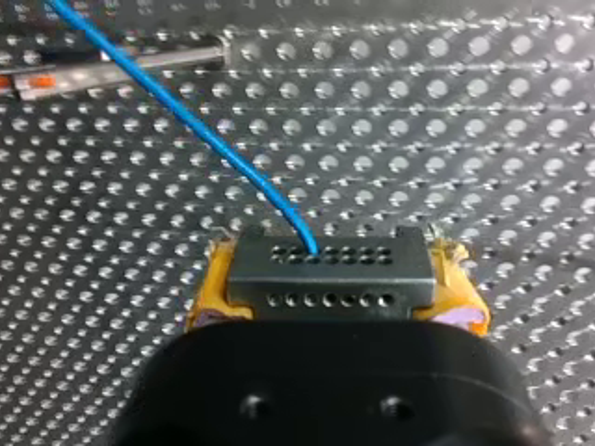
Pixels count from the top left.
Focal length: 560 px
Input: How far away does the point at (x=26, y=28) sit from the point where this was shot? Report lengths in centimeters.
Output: 34.0
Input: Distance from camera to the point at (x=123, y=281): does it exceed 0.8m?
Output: No
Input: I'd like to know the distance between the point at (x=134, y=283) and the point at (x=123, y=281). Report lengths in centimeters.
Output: 0.9
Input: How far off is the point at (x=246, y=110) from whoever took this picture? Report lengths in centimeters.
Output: 32.2
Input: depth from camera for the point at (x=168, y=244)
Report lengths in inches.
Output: 14.5
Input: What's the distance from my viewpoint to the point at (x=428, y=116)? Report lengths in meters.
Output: 0.291
